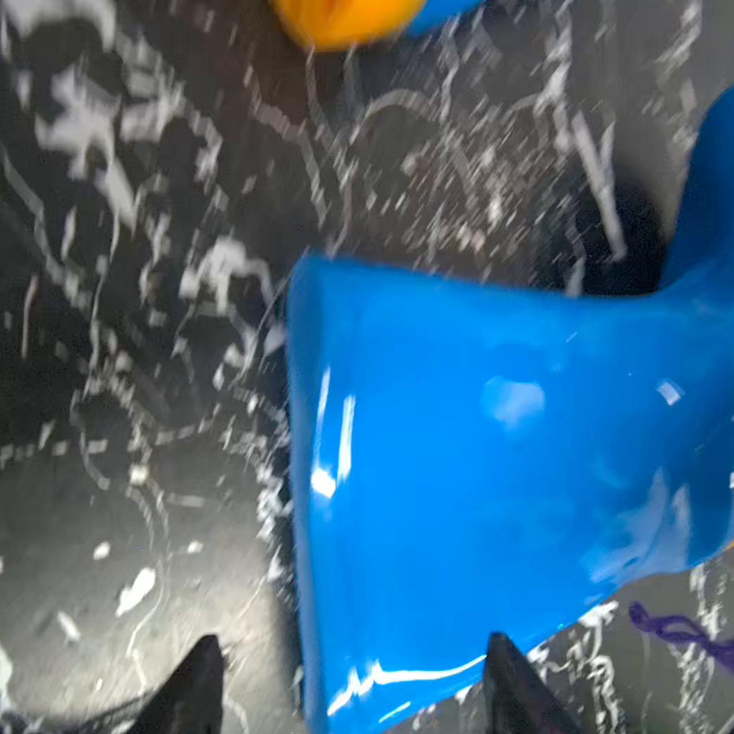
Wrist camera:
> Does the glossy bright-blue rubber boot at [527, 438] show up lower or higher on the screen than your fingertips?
higher
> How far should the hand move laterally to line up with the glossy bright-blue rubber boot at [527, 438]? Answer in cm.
right: 7.0
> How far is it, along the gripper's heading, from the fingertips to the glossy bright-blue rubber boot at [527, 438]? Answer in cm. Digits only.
10.2
